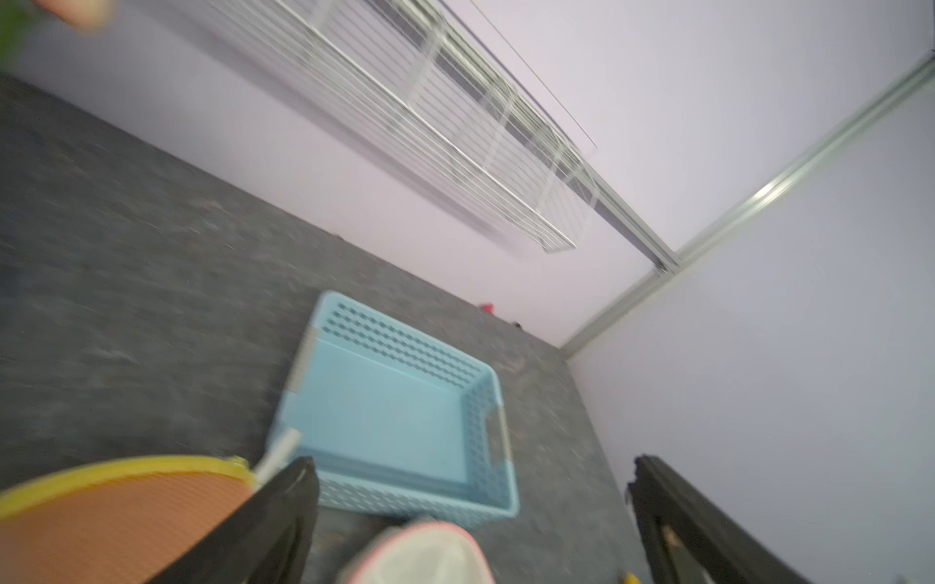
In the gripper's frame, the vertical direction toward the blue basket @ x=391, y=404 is down.
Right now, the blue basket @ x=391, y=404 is 411 millimeters from the gripper tips.
